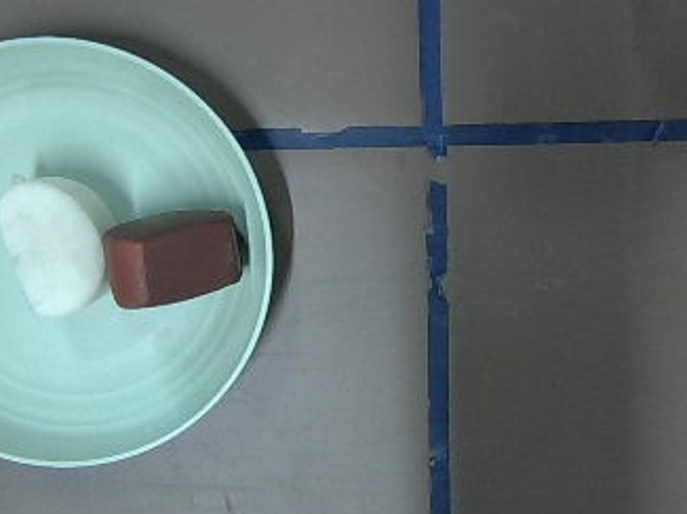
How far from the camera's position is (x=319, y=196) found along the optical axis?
471mm

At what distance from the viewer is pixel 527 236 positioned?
468 millimetres

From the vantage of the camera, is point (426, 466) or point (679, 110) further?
point (426, 466)

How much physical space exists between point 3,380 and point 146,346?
0.236 ft

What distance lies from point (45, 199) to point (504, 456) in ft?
0.824

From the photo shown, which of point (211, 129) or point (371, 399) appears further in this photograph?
point (371, 399)

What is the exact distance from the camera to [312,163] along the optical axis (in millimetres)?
468

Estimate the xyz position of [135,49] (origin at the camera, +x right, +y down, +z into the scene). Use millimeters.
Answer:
(-98, -99, 464)

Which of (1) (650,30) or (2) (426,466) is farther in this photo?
(2) (426,466)

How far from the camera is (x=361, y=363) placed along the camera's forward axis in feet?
1.584

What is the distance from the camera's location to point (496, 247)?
0.470 metres

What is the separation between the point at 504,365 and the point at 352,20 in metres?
0.182

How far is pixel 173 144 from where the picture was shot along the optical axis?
1.510 ft

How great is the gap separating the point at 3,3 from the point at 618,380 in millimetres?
347

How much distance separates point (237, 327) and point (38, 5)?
0.587 feet

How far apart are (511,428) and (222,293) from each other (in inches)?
6.17

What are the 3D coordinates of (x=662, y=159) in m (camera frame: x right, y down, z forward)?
(0.152, -0.047, 0.459)

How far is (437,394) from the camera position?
1.586 feet

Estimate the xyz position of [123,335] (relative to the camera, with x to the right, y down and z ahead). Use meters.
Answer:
(-0.107, 0.038, 0.482)

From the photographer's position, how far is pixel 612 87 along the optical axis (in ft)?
1.493

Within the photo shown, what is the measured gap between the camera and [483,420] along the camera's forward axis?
1.588 feet
